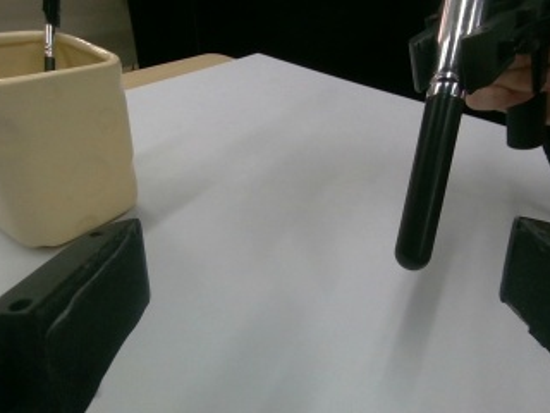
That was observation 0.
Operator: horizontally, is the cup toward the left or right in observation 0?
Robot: left
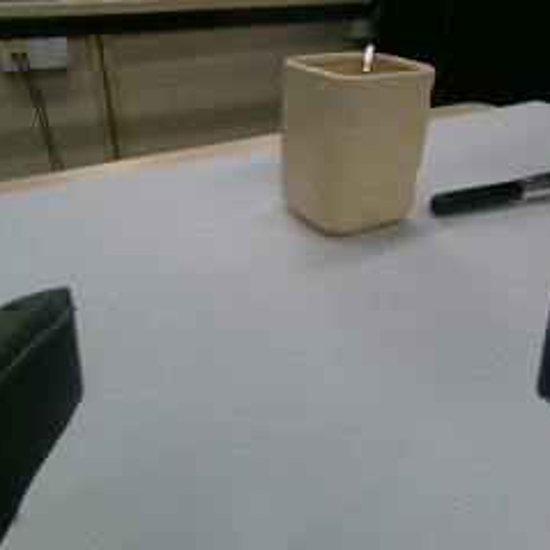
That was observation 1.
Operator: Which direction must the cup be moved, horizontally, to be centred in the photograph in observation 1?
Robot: left
